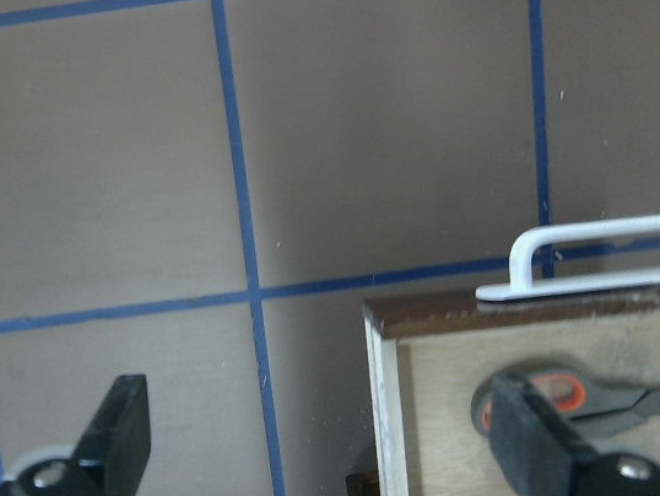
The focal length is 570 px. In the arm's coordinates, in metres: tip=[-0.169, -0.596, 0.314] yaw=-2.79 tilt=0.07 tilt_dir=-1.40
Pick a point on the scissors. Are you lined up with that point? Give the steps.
Scissors: at (602, 411)
Spot straight below the gripper: (297, 236)
Error right in the picture ≈ 0.185 m
Error up in the picture ≈ -0.098 m
Picture right, in the arm's axes = (cos(yaw), sin(yaw)) = (cos(-2.79), sin(-2.79)) = (-0.939, -0.344)
Picture up, in the arm's axes = (-sin(yaw), cos(yaw)) = (0.344, -0.939)
Move = error right · picture right + error up · picture up = 0.185 · (-0.939, -0.344) + (-0.098) · (0.344, -0.939) = (-0.207, 0.028) m
Goal = tip + move = (-0.169, -0.596) + (-0.207, 0.028) = (-0.376, -0.568) m
Length of the move = √((-0.207)² + 0.028²) = 0.209 m
Lined up (within 0.02 m)? 0.209 ≥ 0.02, so no
